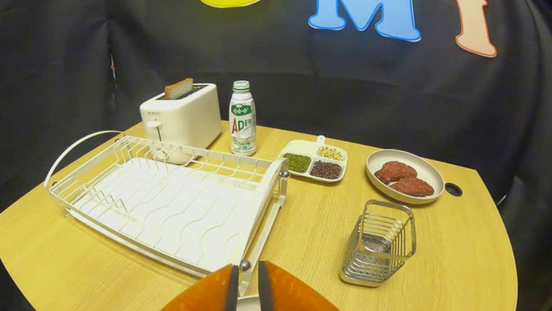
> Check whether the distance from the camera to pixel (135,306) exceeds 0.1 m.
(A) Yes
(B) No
A
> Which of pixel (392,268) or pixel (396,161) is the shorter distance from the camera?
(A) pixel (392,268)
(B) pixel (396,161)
A
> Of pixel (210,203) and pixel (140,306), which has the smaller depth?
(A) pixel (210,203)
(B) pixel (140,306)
B
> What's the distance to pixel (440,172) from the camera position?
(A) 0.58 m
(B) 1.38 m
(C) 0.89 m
A
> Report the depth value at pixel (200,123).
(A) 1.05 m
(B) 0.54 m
B
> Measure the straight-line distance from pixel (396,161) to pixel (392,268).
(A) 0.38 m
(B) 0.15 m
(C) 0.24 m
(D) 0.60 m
A
